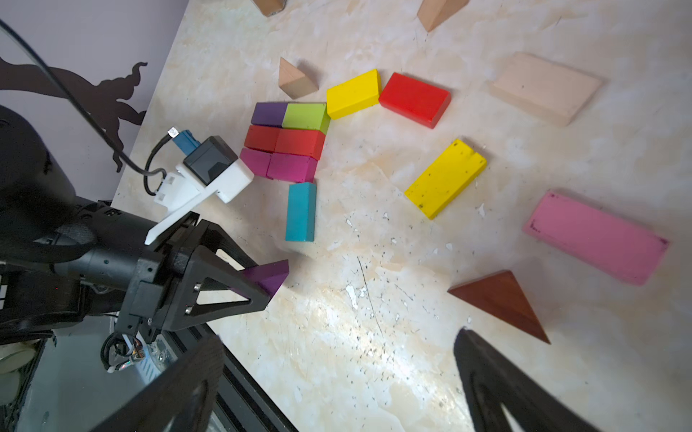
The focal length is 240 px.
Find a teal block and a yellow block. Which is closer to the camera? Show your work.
Teal block: pixel (301, 191), depth ≈ 27.9 cm
Yellow block: pixel (460, 164), depth ≈ 20.4 cm
Compare the depths: 20.4 < 27.9
Closer to the camera: yellow block
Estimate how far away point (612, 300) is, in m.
0.157
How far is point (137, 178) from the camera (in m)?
0.526
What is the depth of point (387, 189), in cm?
24.6
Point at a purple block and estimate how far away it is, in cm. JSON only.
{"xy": [267, 116], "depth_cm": 33.4}
